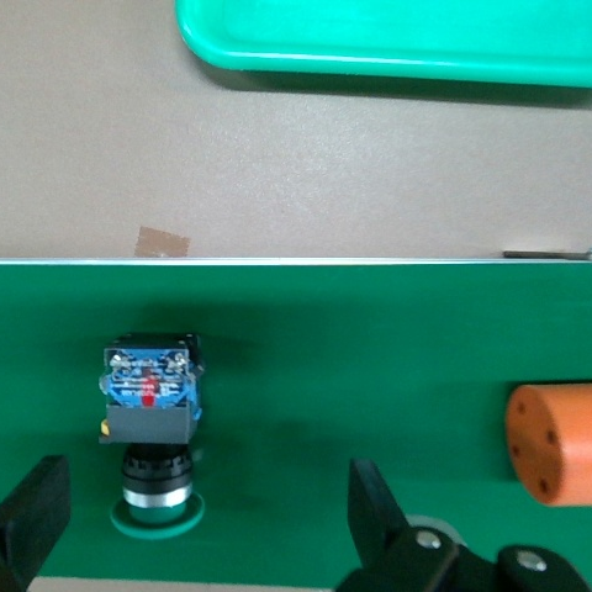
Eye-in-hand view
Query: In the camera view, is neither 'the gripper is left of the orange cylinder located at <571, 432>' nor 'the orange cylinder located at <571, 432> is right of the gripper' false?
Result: yes
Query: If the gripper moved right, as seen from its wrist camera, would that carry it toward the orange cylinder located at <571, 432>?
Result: yes
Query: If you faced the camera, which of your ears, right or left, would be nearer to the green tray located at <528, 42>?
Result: left
